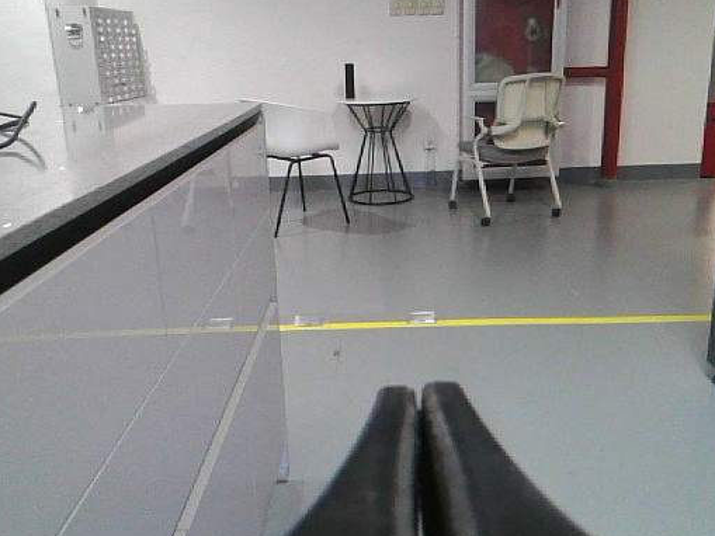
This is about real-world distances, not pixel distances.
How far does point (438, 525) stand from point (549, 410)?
209.0 centimetres

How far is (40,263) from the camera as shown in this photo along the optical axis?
0.567m

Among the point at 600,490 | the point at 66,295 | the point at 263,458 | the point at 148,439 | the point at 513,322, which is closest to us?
the point at 66,295

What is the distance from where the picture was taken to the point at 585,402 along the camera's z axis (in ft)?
6.935

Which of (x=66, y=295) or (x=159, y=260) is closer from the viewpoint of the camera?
(x=66, y=295)

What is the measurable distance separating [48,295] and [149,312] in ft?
0.719

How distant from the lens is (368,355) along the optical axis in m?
2.476

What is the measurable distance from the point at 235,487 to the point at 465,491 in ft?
3.937

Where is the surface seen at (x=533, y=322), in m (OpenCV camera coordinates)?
(0.698, 0.215, 2.747)

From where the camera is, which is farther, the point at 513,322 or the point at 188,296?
the point at 513,322

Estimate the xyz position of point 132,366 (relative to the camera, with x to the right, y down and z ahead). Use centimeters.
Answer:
(-23.2, 10.2, 73.1)

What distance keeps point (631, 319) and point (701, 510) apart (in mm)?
1246

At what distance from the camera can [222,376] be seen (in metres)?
1.116

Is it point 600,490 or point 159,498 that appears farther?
point 600,490

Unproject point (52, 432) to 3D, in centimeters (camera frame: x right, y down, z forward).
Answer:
(-24.0, 13.0, 56.2)

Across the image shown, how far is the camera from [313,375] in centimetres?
232.4

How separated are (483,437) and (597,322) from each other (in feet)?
9.209

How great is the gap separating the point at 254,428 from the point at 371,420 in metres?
1.333

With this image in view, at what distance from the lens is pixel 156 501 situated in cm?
80.0

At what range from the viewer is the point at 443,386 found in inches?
4.67

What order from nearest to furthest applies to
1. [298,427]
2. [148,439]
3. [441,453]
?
[441,453], [148,439], [298,427]

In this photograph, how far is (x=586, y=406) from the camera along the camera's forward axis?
209.0cm

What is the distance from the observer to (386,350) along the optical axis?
253.5 cm
